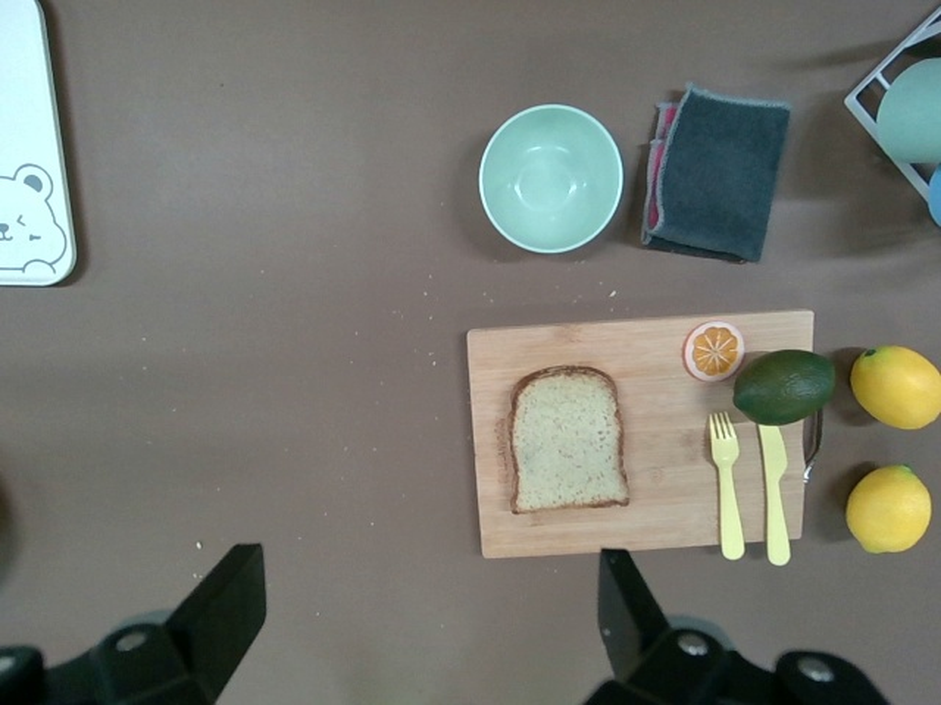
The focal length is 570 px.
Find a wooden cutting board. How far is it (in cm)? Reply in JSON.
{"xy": [671, 513], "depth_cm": 57.2}
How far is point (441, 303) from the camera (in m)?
0.547
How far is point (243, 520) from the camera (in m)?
0.594
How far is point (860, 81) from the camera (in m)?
0.505
